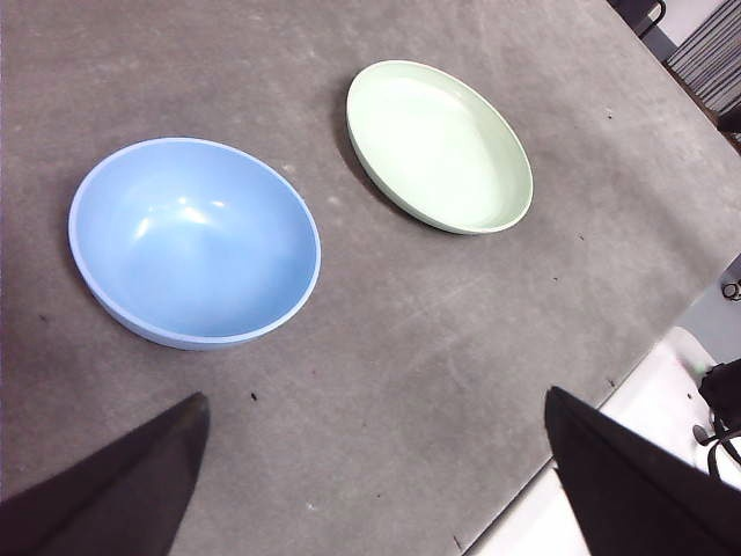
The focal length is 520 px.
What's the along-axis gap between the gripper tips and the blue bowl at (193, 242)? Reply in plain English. Ignoring sideways offset, the blue bowl at (193, 242) is ahead of the fingertips along the approach axis by 23 cm.
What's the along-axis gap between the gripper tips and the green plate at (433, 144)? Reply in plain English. Ignoring sideways offset, the green plate at (433, 144) is ahead of the fingertips along the approach axis by 43 cm.
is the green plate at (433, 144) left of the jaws No.
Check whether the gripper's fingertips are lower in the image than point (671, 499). No.
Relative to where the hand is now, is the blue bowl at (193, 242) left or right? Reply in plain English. Aligning the TCP with the blue bowl at (193, 242) requires a shift to the left.
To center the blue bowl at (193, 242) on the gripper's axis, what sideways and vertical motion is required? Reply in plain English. To line the gripper up with the blue bowl at (193, 242) in its own frame, it should move 12 cm left and 3 cm down.
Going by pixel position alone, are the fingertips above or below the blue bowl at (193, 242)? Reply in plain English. In the image, the fingertips are below the blue bowl at (193, 242).
